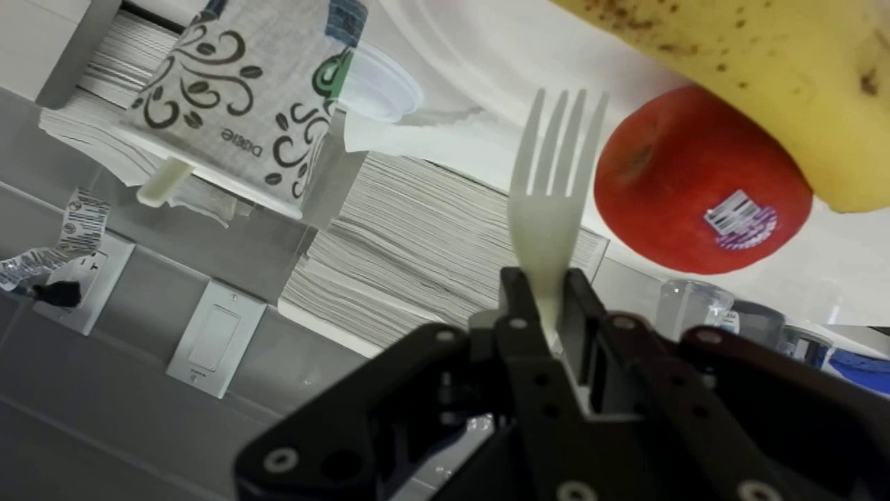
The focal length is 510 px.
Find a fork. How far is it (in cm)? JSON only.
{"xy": [548, 197], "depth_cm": 16.2}
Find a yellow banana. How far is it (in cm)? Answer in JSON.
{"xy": [789, 56], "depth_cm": 13.0}
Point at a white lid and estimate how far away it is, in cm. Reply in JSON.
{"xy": [381, 94], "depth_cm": 32.9}
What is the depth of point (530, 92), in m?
0.249
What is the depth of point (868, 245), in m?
0.283
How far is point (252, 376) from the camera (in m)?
0.571
